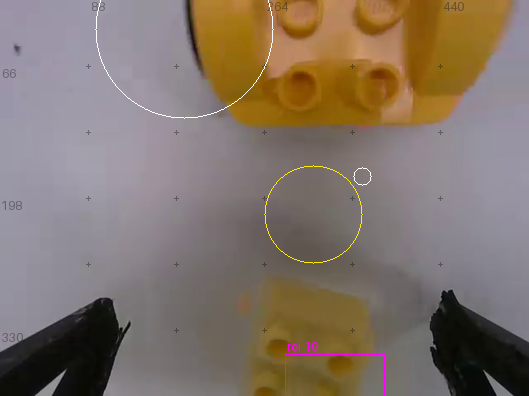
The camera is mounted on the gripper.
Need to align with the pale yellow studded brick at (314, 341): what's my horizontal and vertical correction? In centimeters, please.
1.1 cm to the right and 0.1 cm down.
